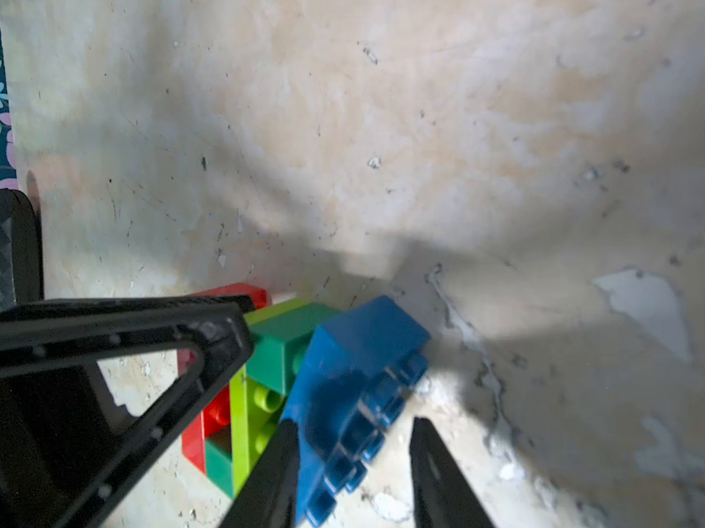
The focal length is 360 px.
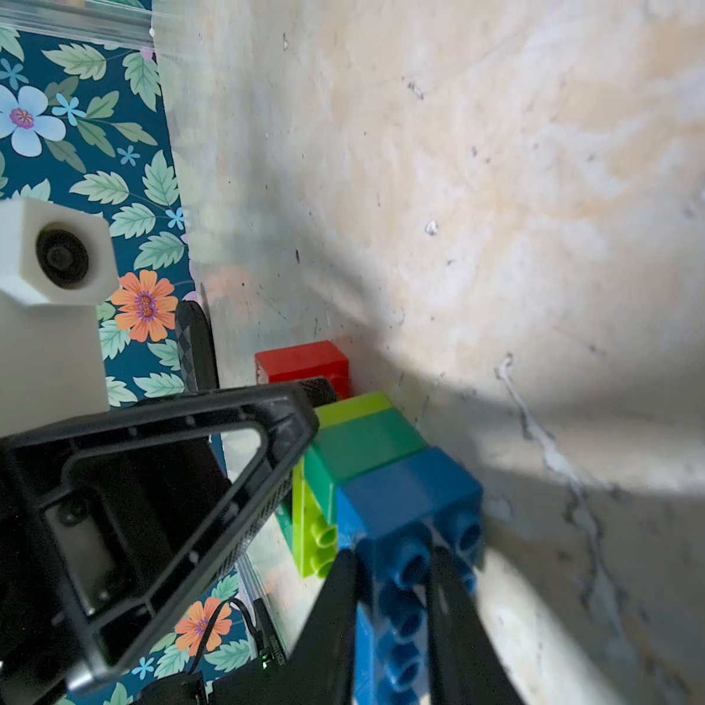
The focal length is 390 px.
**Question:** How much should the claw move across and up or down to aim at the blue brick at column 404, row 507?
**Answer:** right by 0.5 cm; up by 1.6 cm

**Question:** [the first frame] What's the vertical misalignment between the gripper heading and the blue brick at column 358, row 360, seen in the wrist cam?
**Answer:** up by 2.1 cm

